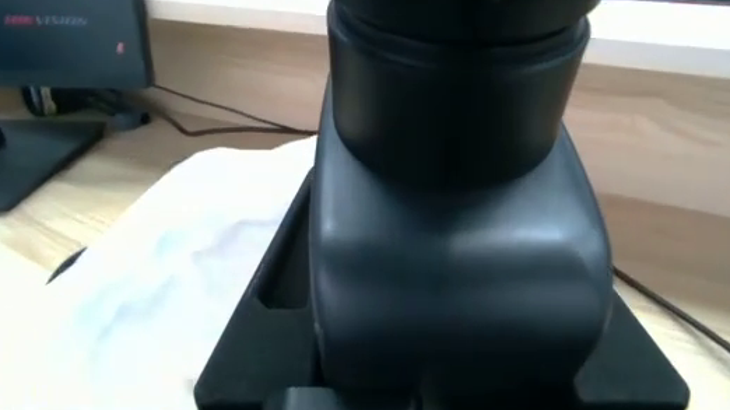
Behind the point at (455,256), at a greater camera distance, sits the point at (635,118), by 33.7 cm.
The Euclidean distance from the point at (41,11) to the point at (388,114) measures 47.8 cm.
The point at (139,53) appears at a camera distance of 41.8 cm.
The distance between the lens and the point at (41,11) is 40.8 cm.
